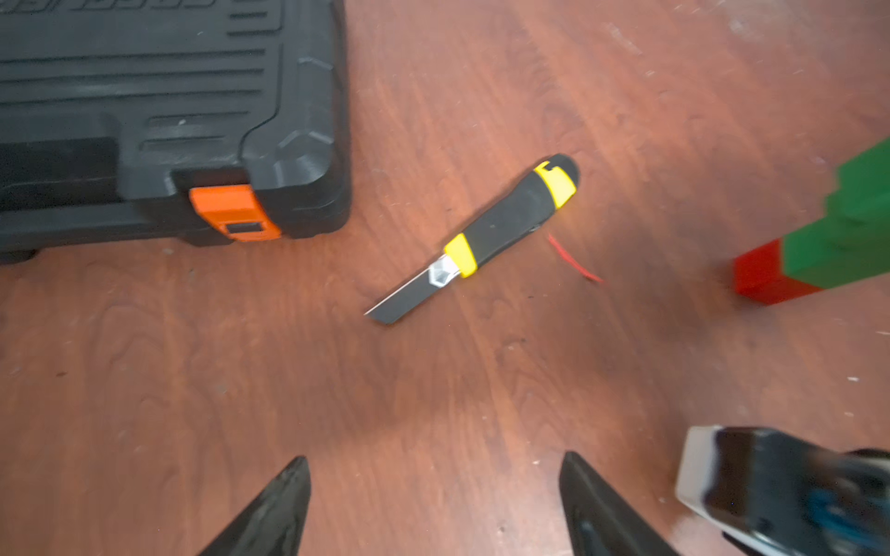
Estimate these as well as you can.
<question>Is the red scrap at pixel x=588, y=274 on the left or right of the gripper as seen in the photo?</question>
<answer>right</answer>
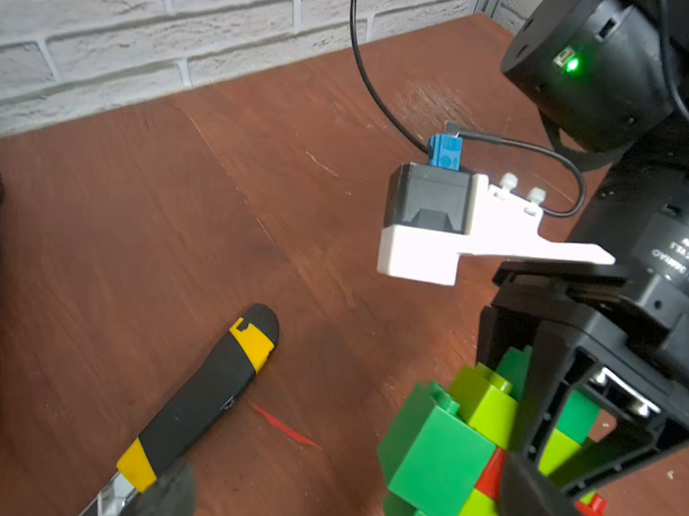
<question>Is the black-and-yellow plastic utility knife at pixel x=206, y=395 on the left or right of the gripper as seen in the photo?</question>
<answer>left</answer>
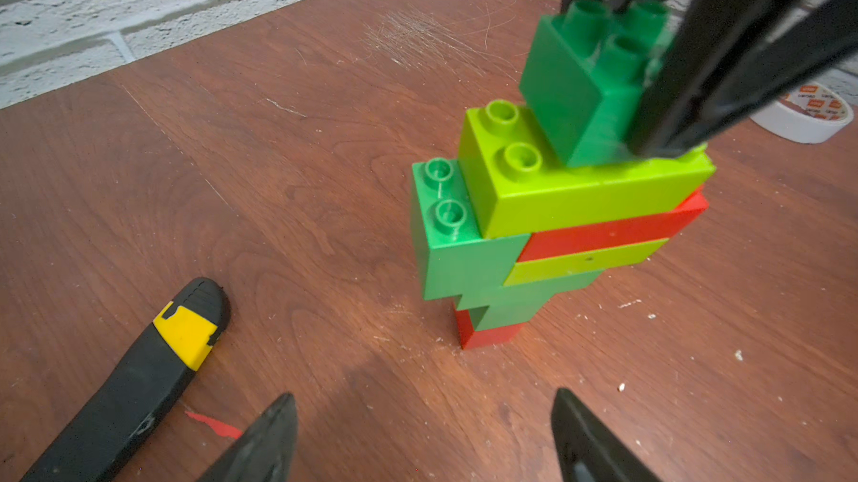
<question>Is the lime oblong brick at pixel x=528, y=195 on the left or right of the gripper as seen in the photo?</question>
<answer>right</answer>
